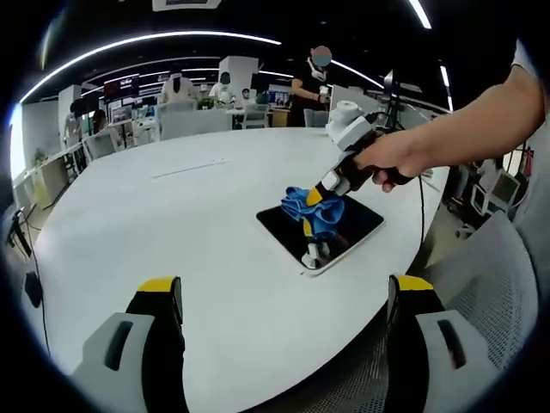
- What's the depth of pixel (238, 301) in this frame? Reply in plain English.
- It's 0.204 meters away.
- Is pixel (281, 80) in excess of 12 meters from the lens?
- No.
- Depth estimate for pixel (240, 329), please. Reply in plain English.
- Looks like 0.173 meters.
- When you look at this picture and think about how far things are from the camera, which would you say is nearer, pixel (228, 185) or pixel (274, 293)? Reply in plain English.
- Pixel (274, 293) is closer to the camera.
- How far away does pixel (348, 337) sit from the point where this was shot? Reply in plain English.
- Approximately 0.167 meters.
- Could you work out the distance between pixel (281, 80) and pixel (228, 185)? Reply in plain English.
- My estimate is 6.330 meters.
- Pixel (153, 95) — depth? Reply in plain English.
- Pixel (153, 95) sits about 3.534 meters away.
